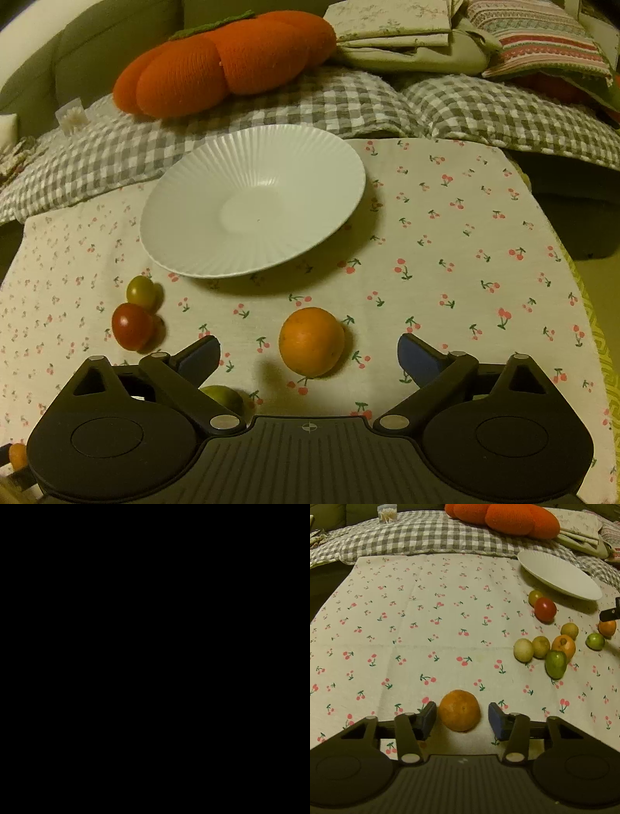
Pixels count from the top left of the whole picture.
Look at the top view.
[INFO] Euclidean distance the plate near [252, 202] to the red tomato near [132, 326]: 16.5 cm
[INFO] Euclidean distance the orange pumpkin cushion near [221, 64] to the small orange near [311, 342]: 32.5 cm
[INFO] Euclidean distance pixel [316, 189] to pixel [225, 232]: 9.2 cm
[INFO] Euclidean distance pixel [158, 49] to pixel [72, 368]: 43.7 cm
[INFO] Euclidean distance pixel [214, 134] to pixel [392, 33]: 34.1 cm
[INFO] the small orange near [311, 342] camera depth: 16.1 cm
